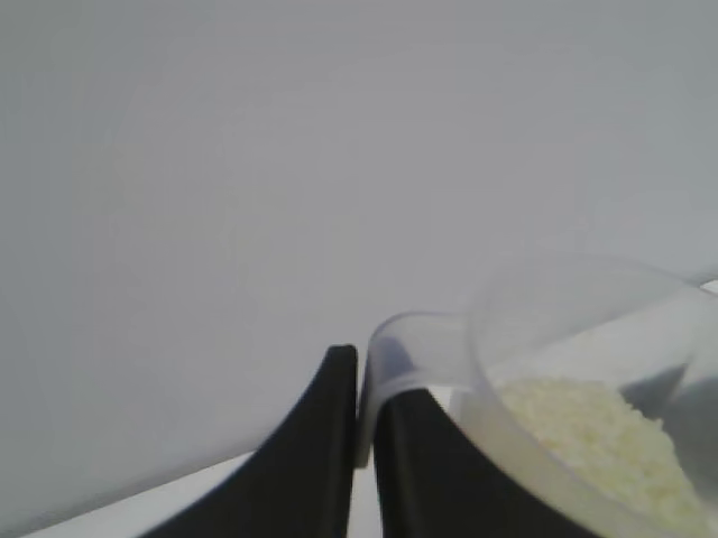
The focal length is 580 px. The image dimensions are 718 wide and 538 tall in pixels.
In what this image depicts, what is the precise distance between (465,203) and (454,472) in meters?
0.36

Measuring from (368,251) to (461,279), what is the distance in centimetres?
9.2

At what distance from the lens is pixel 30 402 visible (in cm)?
31.5

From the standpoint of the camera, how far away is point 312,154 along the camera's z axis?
343 mm

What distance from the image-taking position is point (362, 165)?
36.6 centimetres

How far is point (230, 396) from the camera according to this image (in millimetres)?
379

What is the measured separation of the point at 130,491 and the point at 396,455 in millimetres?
351

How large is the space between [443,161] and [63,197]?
236 millimetres

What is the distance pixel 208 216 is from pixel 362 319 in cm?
14.0

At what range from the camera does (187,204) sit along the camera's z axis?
1.036 feet

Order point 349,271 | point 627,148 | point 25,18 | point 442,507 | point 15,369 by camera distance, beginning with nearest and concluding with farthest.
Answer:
point 442,507, point 25,18, point 15,369, point 349,271, point 627,148

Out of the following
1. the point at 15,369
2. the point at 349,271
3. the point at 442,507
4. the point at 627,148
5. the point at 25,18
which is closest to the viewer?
the point at 442,507

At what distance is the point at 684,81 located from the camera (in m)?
0.50

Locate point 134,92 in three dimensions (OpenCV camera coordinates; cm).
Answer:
(-11.2, -7.8, 28.1)

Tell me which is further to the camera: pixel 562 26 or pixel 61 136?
pixel 562 26

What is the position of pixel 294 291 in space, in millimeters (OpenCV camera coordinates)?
(-46, 24, 373)

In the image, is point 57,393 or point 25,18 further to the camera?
point 57,393

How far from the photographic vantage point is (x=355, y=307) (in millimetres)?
403

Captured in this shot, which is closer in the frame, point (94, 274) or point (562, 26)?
point (94, 274)

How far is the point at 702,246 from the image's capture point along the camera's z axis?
60.0cm

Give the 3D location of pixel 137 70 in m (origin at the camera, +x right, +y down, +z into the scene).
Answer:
(-0.109, -0.088, 0.278)

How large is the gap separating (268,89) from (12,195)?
0.441 ft

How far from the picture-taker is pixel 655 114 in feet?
1.62
